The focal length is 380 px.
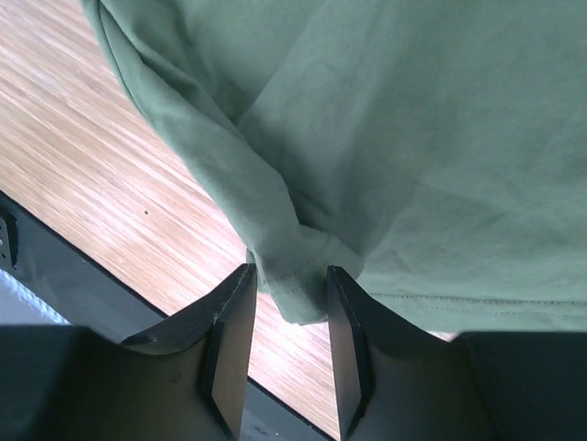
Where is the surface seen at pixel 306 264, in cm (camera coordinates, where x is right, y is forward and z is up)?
(0.6, 16.9, -2.0)

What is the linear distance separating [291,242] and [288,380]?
147 mm

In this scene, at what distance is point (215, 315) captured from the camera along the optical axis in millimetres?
89

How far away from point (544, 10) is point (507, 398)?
0.460 ft

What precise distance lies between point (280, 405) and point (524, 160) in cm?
24.0

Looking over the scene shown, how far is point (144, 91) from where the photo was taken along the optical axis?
0.536 ft

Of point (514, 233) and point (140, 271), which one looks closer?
point (514, 233)

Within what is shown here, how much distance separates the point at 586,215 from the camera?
142mm

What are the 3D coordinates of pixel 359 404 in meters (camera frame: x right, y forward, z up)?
(0.013, 0.073, -0.036)

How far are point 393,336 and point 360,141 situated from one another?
0.111 meters

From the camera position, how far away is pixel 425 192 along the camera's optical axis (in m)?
0.167

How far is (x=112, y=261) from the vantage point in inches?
12.05

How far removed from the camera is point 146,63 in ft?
0.553

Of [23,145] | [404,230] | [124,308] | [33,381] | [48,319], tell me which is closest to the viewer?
[33,381]

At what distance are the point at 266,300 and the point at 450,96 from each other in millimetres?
161

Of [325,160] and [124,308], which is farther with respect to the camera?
[124,308]

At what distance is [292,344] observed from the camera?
252mm

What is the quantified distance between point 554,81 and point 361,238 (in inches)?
3.92

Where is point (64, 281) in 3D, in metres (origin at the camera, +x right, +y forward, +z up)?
(-0.216, 0.354, -0.057)

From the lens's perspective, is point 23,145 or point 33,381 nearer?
point 33,381

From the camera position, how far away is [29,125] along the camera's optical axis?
0.912 ft

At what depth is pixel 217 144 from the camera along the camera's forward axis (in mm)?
162

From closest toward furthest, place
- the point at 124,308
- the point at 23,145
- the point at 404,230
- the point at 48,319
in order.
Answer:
the point at 404,230, the point at 23,145, the point at 124,308, the point at 48,319
